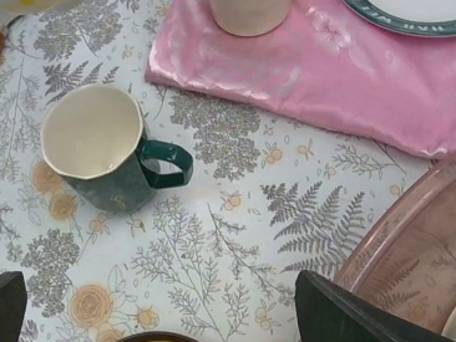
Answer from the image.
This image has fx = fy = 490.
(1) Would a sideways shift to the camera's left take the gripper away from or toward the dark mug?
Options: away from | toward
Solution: toward
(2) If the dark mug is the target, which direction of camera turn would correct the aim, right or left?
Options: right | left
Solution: left
